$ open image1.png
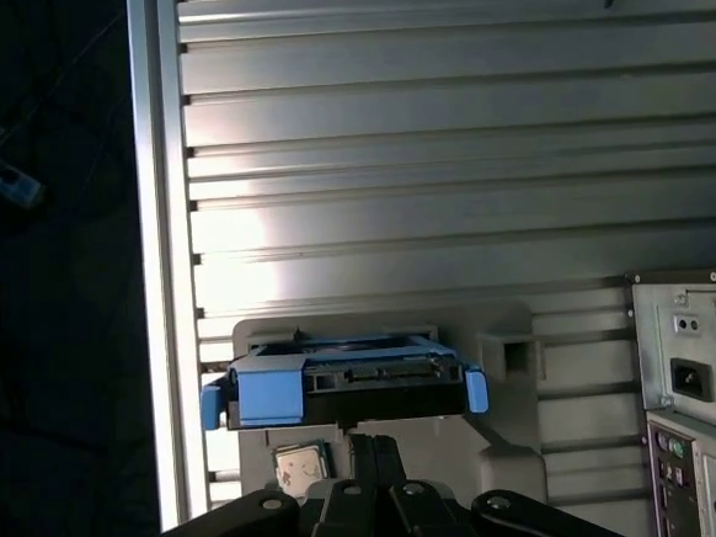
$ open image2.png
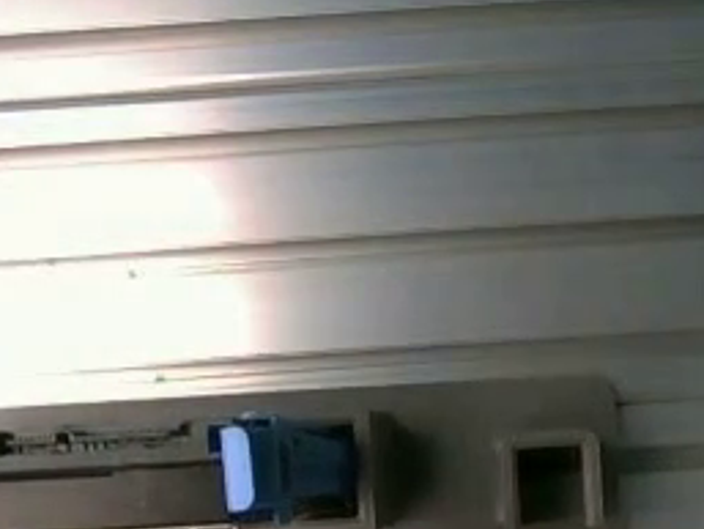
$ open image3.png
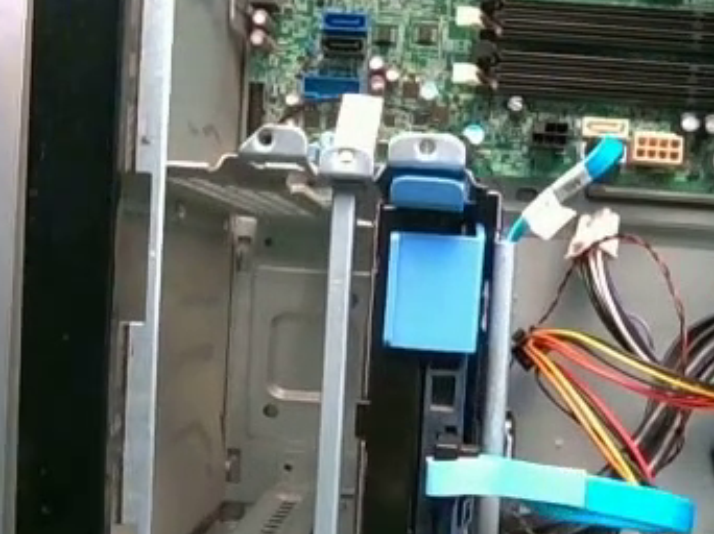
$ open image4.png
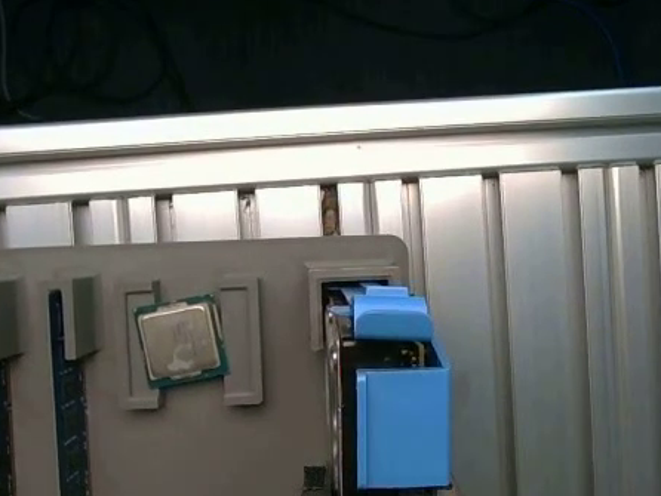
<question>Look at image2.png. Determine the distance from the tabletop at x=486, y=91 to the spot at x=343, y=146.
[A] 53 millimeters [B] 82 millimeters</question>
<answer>[A]</answer>
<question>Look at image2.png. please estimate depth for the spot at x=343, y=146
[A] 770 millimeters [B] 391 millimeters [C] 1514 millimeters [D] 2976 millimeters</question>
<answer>[B]</answer>
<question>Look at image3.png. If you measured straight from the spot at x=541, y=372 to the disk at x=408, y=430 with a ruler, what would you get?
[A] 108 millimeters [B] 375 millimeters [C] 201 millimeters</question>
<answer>[A]</answer>
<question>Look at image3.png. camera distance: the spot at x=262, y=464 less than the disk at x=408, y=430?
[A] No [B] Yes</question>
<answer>[A]</answer>
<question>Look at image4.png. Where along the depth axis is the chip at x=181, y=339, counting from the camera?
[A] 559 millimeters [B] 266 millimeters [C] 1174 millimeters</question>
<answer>[B]</answer>
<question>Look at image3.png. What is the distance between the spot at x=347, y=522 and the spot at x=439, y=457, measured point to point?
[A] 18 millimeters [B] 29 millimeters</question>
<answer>[B]</answer>
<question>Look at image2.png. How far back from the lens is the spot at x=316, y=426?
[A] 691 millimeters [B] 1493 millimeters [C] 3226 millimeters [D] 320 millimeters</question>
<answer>[D]</answer>
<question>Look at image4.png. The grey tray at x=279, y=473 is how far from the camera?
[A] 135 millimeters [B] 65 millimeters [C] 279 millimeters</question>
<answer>[C]</answer>
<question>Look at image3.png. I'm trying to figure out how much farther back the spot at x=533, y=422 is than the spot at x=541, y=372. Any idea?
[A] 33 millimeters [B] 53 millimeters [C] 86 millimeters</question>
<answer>[B]</answer>
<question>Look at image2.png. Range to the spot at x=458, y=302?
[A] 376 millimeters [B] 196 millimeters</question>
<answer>[A]</answer>
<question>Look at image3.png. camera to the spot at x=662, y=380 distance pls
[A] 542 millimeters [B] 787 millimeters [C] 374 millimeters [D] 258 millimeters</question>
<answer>[D]</answer>
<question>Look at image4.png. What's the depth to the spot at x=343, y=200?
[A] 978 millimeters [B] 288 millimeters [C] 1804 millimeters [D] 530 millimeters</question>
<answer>[B]</answer>
